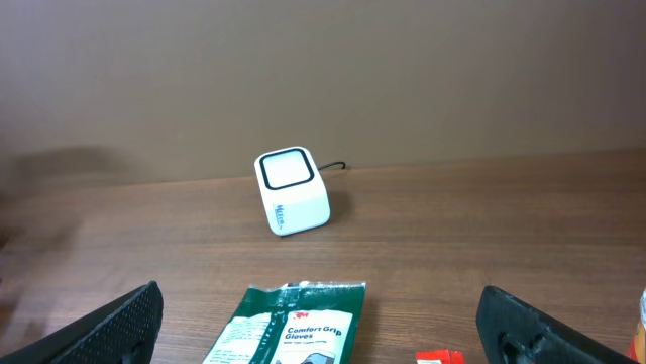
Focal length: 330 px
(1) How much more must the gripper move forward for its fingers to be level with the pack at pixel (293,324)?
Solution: 14.3 centimeters
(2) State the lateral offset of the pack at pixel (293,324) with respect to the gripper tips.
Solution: left 2.5 centimeters
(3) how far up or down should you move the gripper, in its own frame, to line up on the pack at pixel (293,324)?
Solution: down 16.8 centimeters
